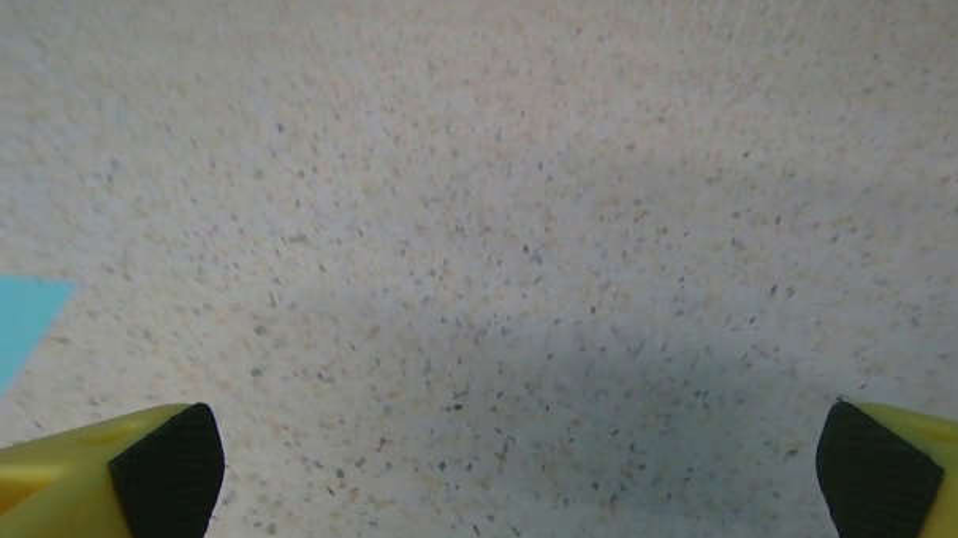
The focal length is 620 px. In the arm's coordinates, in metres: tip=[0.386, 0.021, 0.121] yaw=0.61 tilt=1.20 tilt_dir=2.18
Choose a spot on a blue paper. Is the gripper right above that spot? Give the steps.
Blue paper: at (29, 301)
Spot straight below the gripper: below the image
Error right in the image: about -0.193 m
Error up in the image: about 0.099 m
Image right, in the arm's axes = (cos(yaw), sin(yaw)) = (cos(0.61), sin(0.61)) = (0.820, 0.573)
Image up, in the arm's axes = (-sin(yaw), cos(yaw)) = (-0.573, 0.820)
Move = error right * image right + error up * image up = -0.193 * (0.820, 0.573) + 0.099 * (-0.573, 0.820) = (-0.215, -0.029) m
New position = tip + move = (0.386, 0.021) + (-0.215, -0.029) = (0.171, -0.008) m
Distance to move = sqrt((-0.215)^2 + (-0.029)^2) = 0.217 m
Lined up (within 0.02 m)? 0.217 >= 0.02, so no
